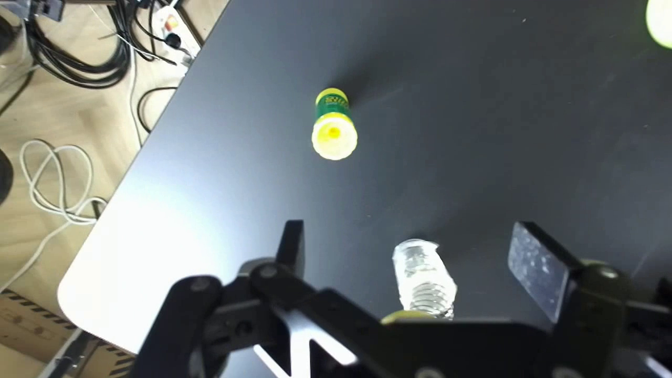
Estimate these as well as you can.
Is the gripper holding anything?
No, it doesn't seem to be

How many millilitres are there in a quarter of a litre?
There are 250 millilitres in a quarter of a litre.

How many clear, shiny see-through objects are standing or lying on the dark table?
One

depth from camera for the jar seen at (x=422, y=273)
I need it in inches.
15.3 inches

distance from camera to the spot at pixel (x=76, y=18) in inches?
40.0 inches

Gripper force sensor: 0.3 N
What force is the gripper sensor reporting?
0.3 N

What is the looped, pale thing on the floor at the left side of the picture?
A white cable

